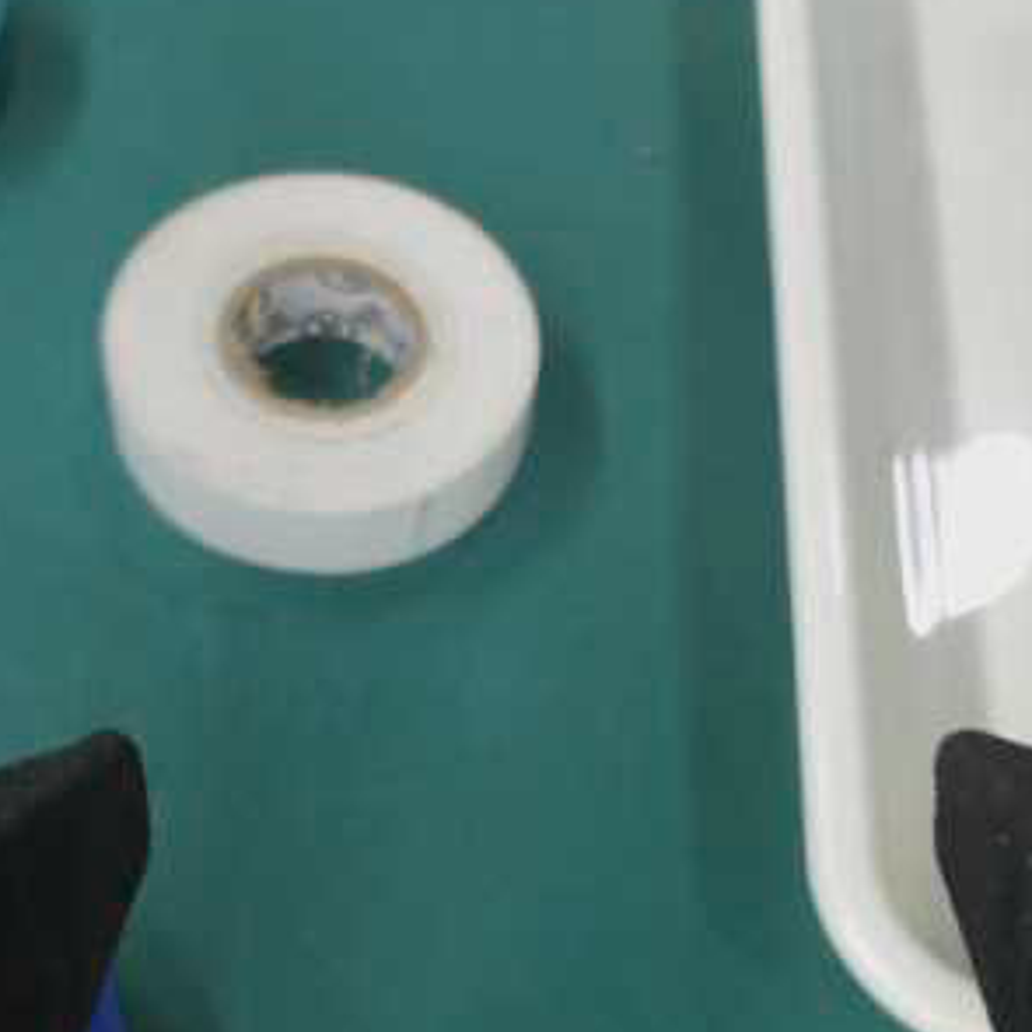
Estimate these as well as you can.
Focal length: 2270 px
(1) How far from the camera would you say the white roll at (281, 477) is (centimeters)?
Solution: 37.9 cm
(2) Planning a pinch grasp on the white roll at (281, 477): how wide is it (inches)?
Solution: 2.9 in
